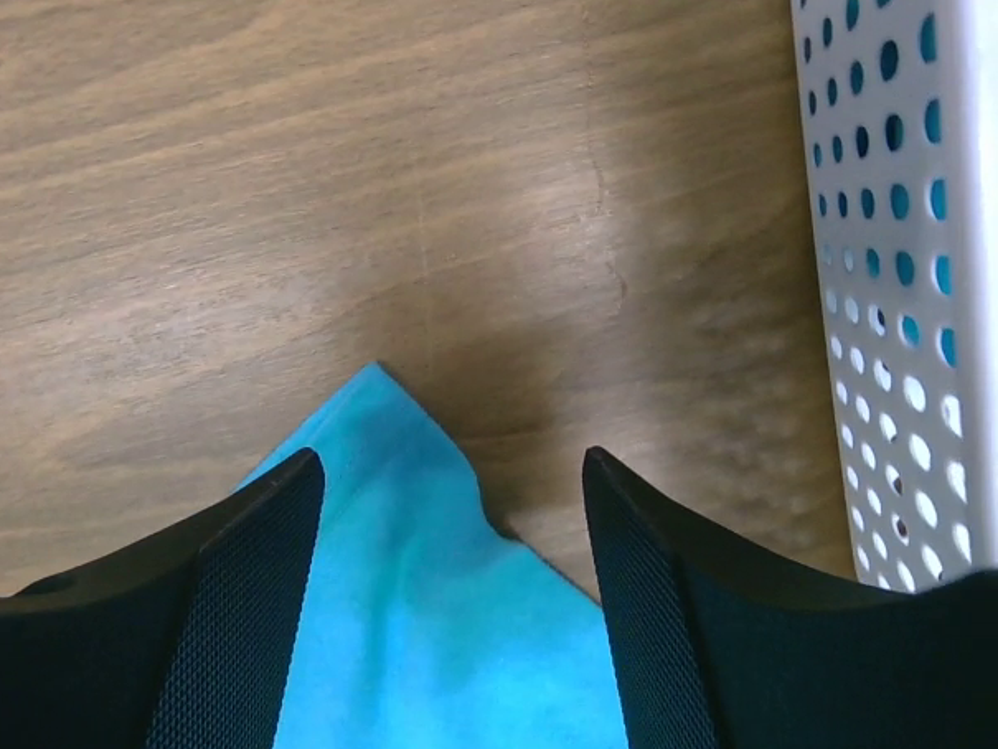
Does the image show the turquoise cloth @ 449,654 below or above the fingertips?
below
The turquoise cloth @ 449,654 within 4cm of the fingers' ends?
no
